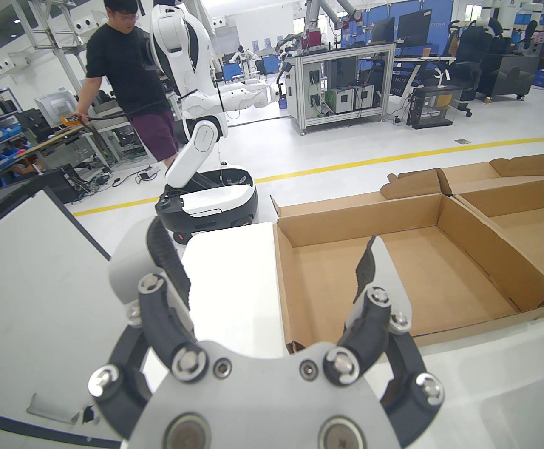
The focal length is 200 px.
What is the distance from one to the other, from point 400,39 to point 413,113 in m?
0.967

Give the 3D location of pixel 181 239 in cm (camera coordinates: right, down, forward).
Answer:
(-61.5, 9.1, 148.4)

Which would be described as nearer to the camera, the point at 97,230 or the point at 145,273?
the point at 145,273

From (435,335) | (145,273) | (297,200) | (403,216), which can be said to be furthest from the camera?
(297,200)

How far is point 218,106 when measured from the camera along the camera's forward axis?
3.255 feet

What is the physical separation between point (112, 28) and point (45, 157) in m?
2.902

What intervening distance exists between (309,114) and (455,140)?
1.814 m

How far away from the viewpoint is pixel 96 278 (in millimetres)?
487

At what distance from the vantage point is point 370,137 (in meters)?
2.505

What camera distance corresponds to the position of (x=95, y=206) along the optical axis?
2.502 m

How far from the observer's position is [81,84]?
3230 millimetres

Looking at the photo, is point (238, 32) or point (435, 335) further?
point (238, 32)

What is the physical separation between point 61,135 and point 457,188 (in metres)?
4.416

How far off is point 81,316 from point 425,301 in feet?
2.192

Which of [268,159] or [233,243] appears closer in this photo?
[233,243]

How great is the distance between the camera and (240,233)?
1.578 ft

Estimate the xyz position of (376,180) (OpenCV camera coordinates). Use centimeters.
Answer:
(99.4, -41.0, 179.4)

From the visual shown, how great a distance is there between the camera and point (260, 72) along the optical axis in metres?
4.566

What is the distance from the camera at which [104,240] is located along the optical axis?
193.0 cm

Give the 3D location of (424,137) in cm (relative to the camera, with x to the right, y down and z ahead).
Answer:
(185.0, -103.2, 226.2)

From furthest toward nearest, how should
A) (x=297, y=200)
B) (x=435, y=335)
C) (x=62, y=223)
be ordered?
(x=297, y=200)
(x=62, y=223)
(x=435, y=335)

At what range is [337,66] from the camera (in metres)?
2.811

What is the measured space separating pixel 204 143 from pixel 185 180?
0.986 feet
